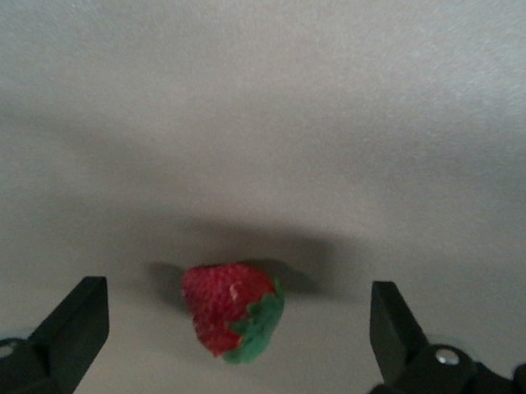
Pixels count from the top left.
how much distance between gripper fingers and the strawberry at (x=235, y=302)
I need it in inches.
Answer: 0.7 in
